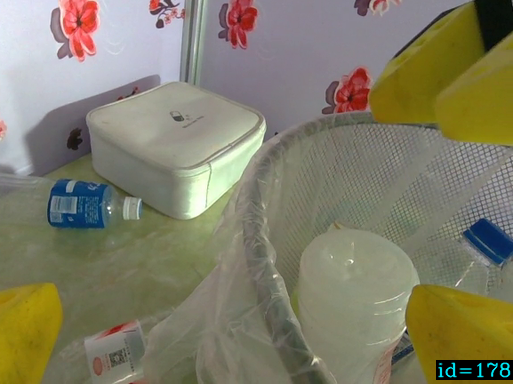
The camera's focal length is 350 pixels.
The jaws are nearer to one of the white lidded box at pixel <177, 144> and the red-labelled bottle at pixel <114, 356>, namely the red-labelled bottle.
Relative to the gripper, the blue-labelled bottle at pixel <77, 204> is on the left.
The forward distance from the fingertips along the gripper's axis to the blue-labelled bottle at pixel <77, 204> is 30 centimeters.
